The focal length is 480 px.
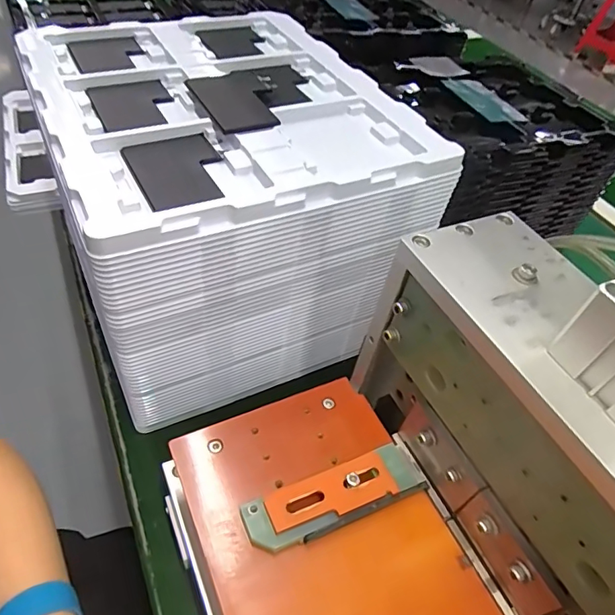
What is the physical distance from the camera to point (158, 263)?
11.52 inches

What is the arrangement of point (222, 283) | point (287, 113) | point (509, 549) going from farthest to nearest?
1. point (287, 113)
2. point (222, 283)
3. point (509, 549)

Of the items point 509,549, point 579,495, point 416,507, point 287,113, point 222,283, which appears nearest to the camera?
point 579,495

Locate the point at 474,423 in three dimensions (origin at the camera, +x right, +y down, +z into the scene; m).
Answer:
(0.086, 0.060, 0.253)

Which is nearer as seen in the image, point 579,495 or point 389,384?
point 579,495

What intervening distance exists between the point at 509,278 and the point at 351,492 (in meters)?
0.152

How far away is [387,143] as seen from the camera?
15.35 inches

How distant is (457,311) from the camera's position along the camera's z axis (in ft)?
0.781

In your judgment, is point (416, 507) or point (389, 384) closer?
point (416, 507)

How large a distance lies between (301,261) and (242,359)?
0.109 meters

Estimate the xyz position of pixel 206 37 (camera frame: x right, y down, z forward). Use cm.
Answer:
(-10.8, -28.5, 50.7)

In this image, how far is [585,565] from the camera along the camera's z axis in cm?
21.2

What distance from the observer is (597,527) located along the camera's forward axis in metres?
0.201

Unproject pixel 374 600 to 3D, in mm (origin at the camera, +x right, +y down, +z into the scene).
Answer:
(36, 160, 262)

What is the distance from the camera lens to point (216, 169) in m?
0.344

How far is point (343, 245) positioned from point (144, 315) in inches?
6.15

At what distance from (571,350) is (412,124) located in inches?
9.78

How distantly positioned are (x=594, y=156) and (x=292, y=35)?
1.126 feet

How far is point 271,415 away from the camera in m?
0.328

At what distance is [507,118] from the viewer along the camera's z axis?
50.6 centimetres

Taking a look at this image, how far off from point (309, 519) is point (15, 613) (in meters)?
0.180

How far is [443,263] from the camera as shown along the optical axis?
0.831 feet

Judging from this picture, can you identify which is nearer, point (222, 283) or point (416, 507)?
point (416, 507)
